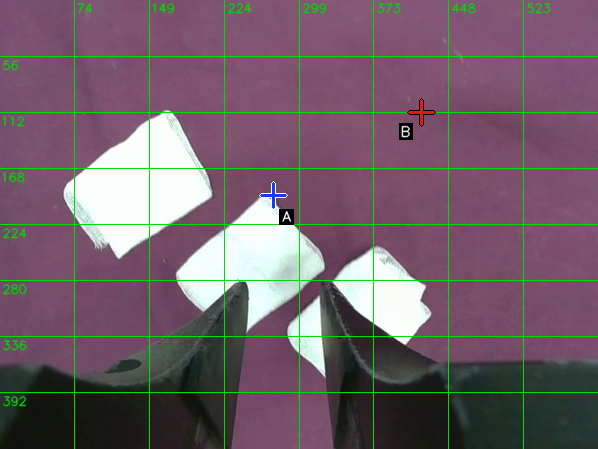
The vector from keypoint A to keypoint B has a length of 8.1 centimeters.
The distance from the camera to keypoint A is 18.2 centimeters.
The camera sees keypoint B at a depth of 16.9 centimeters.
